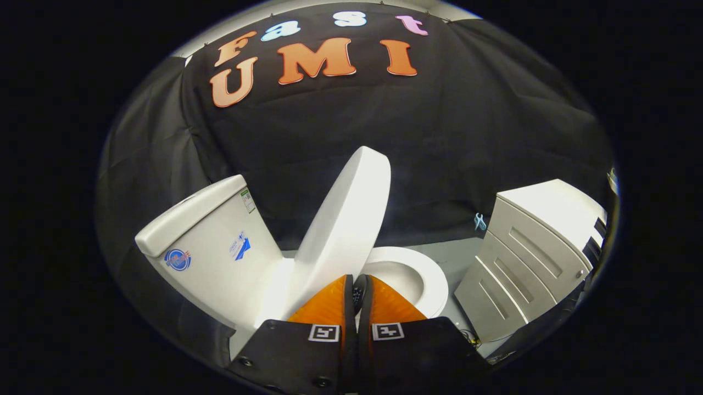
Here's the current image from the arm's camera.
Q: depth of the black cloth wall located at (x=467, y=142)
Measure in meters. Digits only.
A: 0.947
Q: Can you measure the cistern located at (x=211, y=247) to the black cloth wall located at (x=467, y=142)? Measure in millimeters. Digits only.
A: 1364
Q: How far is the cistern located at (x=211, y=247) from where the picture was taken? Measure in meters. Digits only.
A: 0.263
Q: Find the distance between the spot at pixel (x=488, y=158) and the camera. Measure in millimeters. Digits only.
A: 978
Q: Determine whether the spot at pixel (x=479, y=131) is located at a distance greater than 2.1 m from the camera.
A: nope
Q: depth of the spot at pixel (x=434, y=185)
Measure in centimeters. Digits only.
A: 112.4
